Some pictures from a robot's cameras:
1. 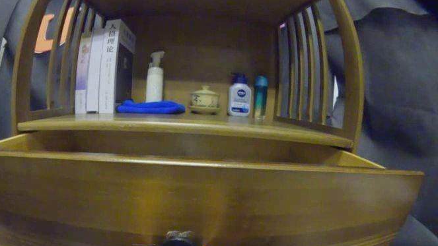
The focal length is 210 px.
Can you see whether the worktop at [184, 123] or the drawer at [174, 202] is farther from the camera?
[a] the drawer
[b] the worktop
[b]
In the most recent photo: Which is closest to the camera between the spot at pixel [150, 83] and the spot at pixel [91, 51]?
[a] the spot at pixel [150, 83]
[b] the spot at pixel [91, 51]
[b]
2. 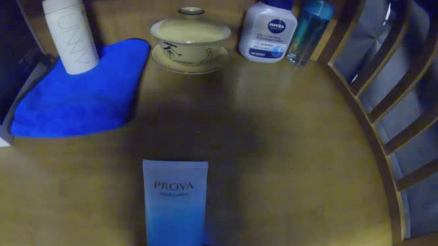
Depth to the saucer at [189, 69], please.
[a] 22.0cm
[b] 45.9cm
[a]
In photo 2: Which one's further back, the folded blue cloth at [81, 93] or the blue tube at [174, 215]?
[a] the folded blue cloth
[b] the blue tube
[a]
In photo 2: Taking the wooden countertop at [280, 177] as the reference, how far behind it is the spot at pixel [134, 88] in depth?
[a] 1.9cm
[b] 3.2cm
[b]
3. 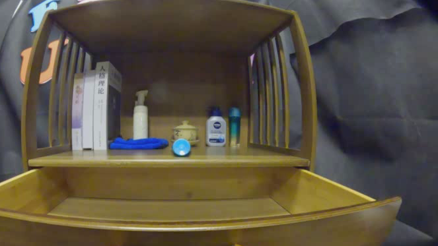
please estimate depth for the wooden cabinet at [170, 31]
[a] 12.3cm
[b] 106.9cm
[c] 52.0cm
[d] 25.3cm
[c]
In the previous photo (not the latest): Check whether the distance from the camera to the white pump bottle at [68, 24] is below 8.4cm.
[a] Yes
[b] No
[b]
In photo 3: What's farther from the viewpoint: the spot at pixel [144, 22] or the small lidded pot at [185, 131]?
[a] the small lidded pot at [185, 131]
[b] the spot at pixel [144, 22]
[a]
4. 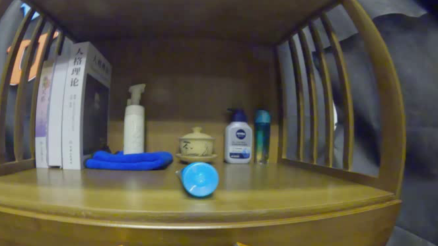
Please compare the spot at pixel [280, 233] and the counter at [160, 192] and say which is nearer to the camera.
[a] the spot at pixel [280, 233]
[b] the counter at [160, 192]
[a]
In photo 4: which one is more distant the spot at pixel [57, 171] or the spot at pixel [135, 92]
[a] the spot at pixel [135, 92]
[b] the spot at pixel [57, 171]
[a]
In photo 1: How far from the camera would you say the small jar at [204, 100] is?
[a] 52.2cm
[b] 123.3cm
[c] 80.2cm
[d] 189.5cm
[a]
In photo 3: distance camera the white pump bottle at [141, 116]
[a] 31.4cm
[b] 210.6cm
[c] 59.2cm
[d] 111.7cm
[c]
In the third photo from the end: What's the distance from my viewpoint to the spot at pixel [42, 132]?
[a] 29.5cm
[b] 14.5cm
[b]
